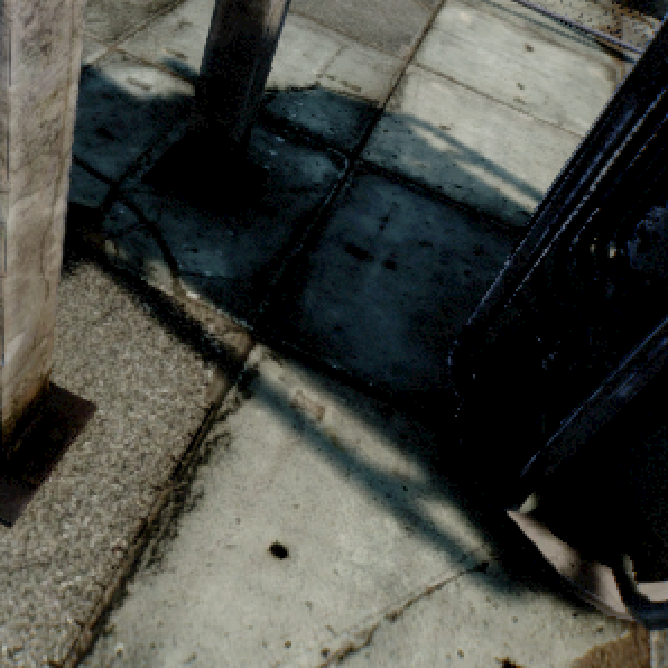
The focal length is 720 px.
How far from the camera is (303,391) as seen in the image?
11.7 ft

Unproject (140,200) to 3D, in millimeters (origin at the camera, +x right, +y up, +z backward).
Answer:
(-1145, 787, -4052)

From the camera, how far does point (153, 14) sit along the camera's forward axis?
5.55 meters

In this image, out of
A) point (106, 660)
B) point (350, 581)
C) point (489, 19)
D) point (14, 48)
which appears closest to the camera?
point (14, 48)

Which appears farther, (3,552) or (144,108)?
(144,108)

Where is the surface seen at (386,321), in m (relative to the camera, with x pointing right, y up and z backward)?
(0.28, 0.08, -4.08)

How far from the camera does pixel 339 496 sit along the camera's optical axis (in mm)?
3247

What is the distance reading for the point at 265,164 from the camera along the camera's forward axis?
4688 millimetres

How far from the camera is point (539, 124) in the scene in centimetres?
641

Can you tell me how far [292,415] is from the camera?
135 inches

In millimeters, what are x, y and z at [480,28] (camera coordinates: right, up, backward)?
(1535, 3278, -7559)

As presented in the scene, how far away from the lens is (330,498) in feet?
10.6

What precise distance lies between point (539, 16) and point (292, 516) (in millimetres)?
7373

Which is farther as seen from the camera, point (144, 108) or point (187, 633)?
point (144, 108)

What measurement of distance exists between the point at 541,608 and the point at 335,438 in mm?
1112

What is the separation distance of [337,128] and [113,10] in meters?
2.07

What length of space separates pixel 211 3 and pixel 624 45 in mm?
4756

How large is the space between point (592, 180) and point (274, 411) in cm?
172

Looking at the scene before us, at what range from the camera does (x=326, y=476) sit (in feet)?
10.8

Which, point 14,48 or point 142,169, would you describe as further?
point 142,169

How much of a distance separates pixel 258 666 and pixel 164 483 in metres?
0.78

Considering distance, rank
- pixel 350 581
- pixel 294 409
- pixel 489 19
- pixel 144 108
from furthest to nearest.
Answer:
pixel 489 19 → pixel 144 108 → pixel 294 409 → pixel 350 581

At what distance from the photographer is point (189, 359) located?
3440 mm
